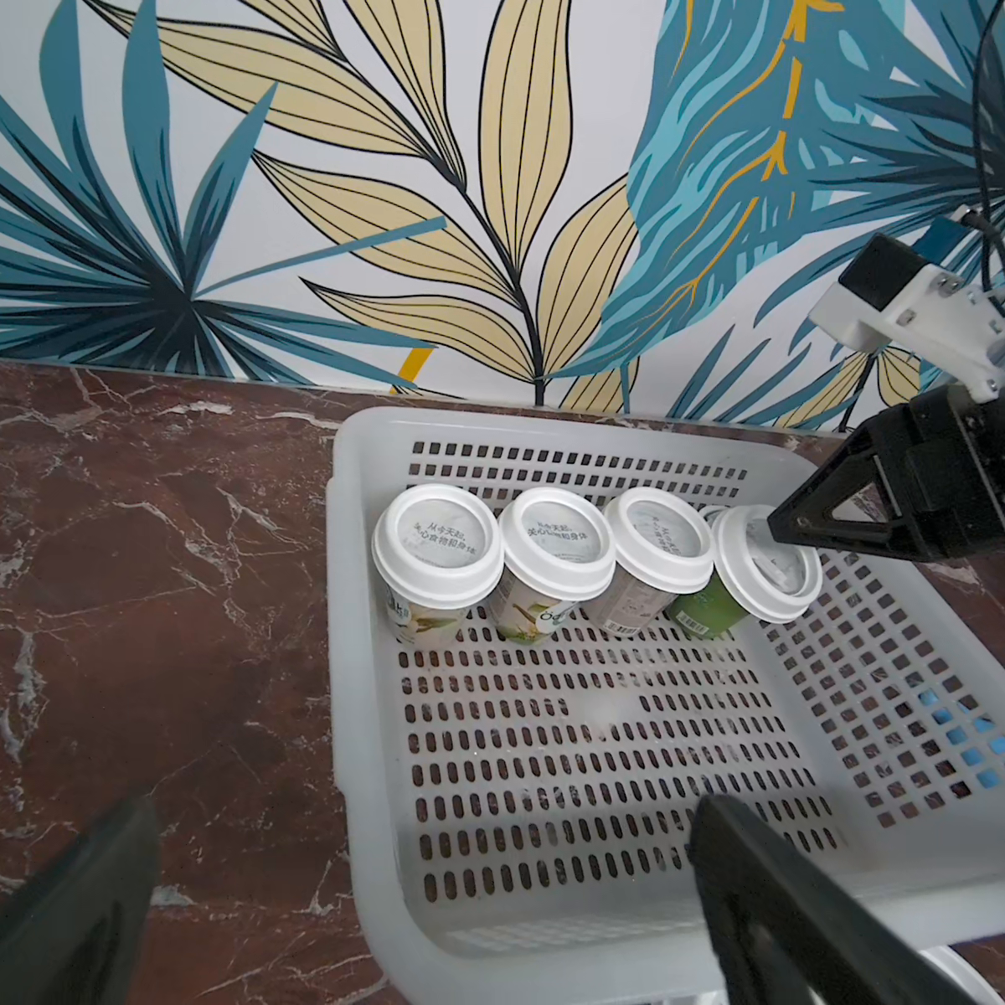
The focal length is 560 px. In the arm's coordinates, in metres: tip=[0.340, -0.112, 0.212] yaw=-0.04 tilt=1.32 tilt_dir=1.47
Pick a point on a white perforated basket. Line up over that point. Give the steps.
White perforated basket: pixel (527, 769)
Spot straight below the gripper: below the picture
Error right in the picture ≈ 0.108 m
Error up in the picture ≈ 0.102 m
Picture right, in the arm's axes = (cos(yaw), sin(yaw)) = (cos(-0.04), sin(-0.04)) = (0.999, -0.040)
Picture up, in the arm's axes = (-sin(yaw), cos(yaw)) = (0.040, 0.999)
Move = error right × picture right + error up × picture up = 0.108 × (0.999, -0.040) + 0.102 × (0.040, 0.999) = (0.112, 0.098) m
Goal = tip + move = (0.340, -0.112) + (0.112, 0.098) = (0.452, -0.014) m
Length of the move = √(0.112² + 0.098²) = 0.149 m
Lined up already (within 0.02 m)? 0.149 ≥ 0.02, so no
